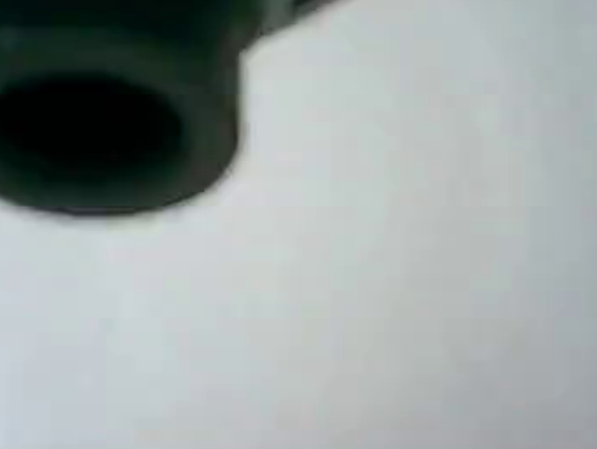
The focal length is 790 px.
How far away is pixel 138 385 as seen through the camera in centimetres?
24.5

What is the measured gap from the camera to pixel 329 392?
24.4cm

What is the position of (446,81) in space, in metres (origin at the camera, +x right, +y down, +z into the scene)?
(0.042, -0.041, 0.231)

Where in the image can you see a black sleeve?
[86, 131]

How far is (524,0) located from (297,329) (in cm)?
11.3

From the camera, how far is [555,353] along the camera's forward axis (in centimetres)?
24.1

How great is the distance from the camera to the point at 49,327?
243 mm

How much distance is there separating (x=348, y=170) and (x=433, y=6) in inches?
2.01

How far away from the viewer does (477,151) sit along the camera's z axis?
0.23m

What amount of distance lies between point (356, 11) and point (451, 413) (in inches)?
4.82

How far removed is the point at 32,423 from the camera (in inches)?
9.72

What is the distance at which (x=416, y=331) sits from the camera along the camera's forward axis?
0.24 metres

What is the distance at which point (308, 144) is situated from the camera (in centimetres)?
23.4

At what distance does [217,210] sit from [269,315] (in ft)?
0.12

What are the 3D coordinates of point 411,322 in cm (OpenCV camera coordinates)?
(3.4, 2.9, 24.1)
